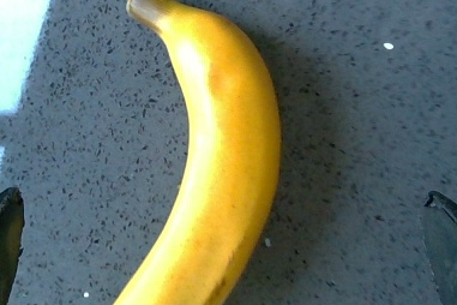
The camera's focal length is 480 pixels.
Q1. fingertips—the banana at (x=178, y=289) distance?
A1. The gap is 4.2 in.

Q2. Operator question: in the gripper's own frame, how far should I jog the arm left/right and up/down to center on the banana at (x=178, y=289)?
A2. It's 0.4 in to the left and 3.7 in down in the gripper's frame.

